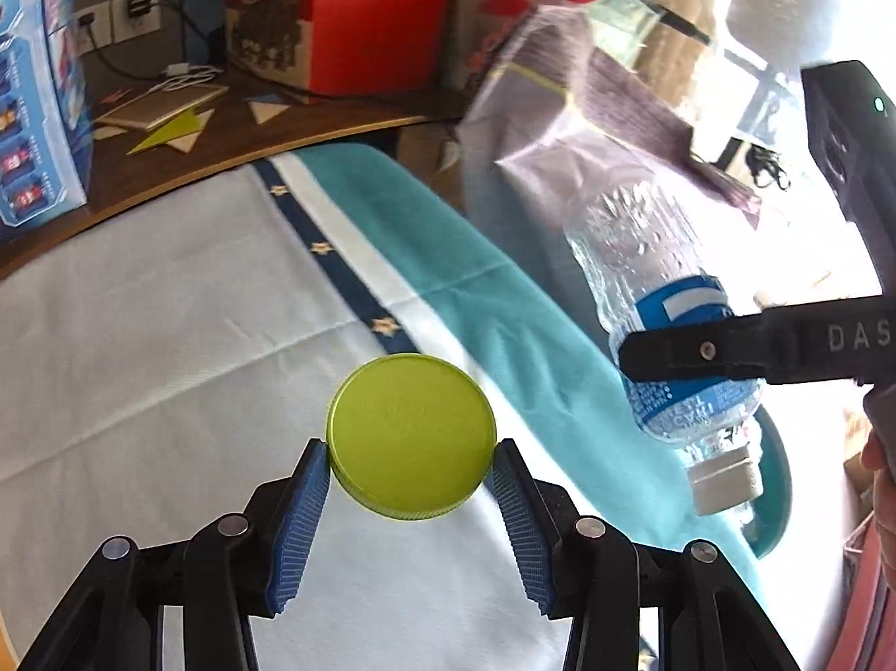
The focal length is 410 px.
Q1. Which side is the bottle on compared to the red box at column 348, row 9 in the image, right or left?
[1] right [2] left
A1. [1]

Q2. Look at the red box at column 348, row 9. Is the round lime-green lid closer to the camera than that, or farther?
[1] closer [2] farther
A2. [1]

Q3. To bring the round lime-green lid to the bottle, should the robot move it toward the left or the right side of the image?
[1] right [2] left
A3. [1]

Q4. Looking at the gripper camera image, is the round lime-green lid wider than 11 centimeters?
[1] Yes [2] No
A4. [2]

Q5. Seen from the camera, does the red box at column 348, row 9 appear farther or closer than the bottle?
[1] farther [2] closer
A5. [1]

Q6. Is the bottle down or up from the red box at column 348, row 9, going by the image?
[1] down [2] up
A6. [1]

